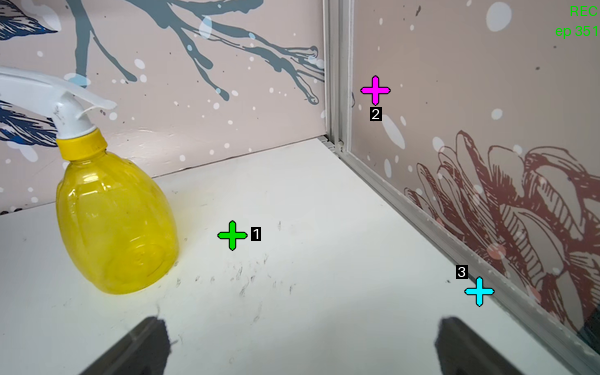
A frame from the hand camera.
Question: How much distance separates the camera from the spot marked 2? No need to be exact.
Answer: 45 centimeters

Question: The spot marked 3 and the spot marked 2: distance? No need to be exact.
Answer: 31 centimeters

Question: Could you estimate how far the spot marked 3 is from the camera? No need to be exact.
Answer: 25 centimeters

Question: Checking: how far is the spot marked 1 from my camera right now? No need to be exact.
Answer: 33 centimeters

